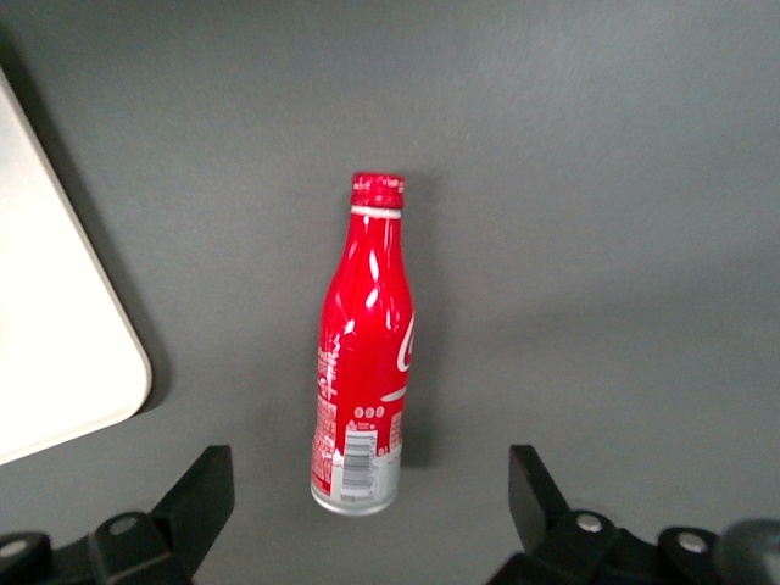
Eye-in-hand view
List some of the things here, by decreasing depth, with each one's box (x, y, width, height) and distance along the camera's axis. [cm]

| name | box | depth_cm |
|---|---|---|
| white board | [0, 72, 151, 392] | 29.5 |
| red bottle | [311, 173, 103, 343] | 23.8 |

